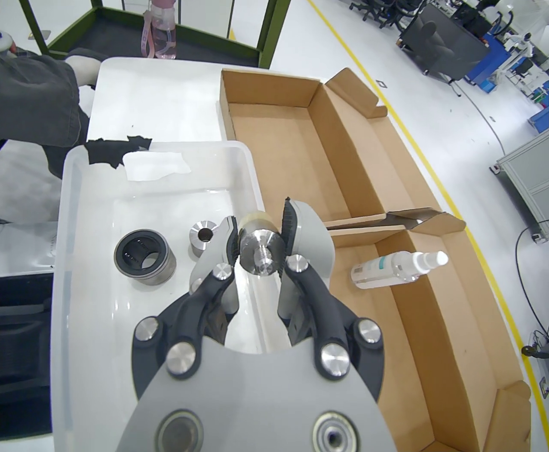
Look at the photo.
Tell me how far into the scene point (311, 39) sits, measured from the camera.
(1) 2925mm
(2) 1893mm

(2) 1893mm

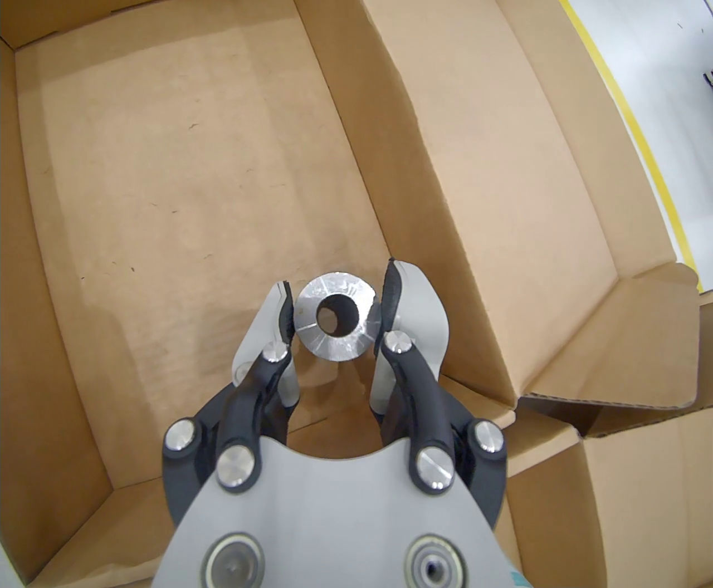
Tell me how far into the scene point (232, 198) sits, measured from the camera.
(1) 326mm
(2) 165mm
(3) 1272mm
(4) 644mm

(2) 165mm

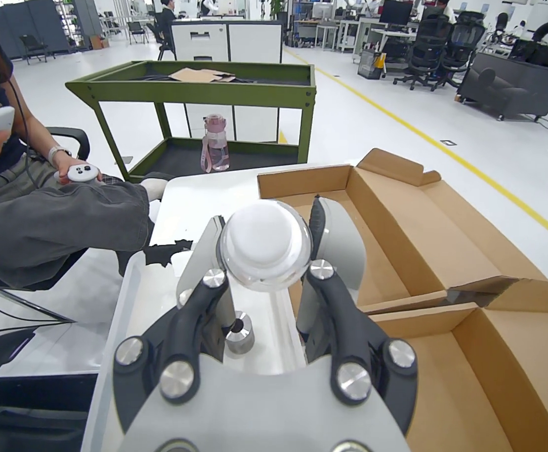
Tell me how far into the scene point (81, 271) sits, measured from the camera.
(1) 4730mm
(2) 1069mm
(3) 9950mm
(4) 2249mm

(2) 1069mm

